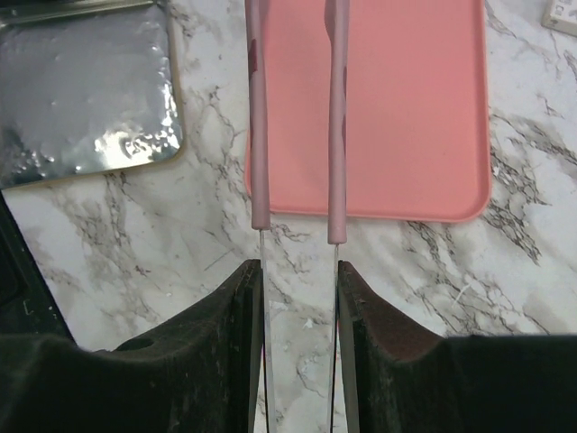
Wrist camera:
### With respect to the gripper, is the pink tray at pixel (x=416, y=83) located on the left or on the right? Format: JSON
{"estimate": "right"}

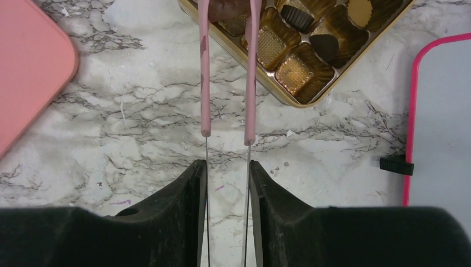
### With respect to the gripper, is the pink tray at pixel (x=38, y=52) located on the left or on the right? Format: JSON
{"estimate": "left"}

